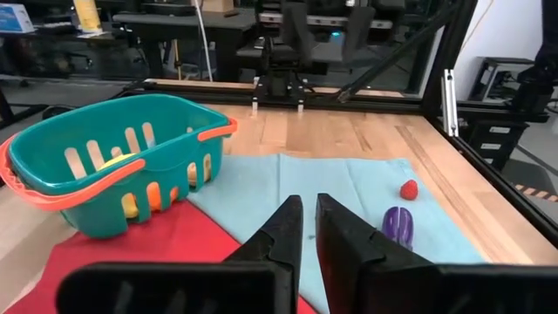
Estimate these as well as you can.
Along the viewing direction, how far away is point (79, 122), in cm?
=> roughly 35.5 cm
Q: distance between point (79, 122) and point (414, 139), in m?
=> roughly 0.563 m
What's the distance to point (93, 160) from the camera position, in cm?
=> roughly 37.9 cm
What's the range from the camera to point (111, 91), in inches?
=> roughly 123.3 in
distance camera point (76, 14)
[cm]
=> roughly 181.0 cm
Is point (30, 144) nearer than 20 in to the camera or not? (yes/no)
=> yes
